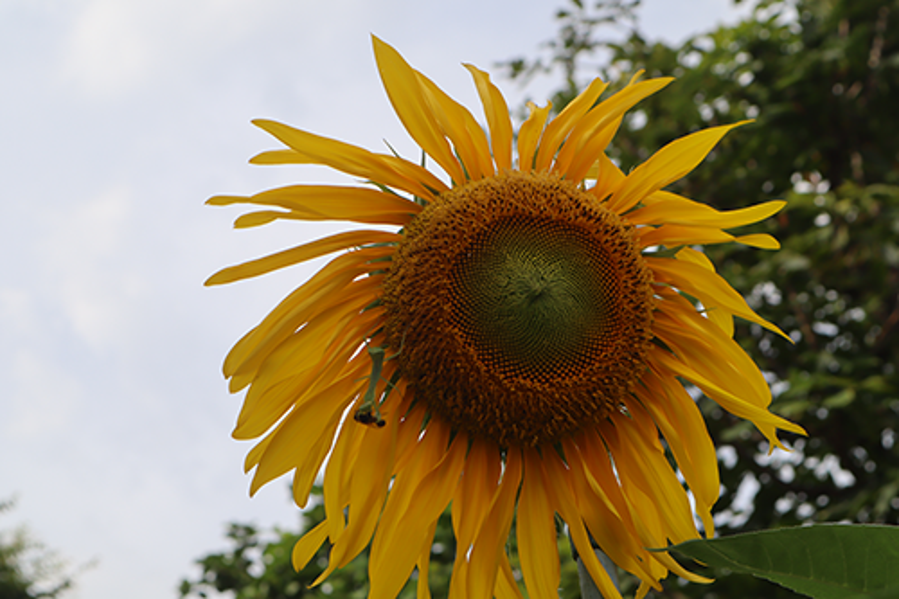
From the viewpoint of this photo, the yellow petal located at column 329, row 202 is 13.9 in away.
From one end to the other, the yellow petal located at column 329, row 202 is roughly 3.4 in.
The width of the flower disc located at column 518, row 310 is 4.3 in.
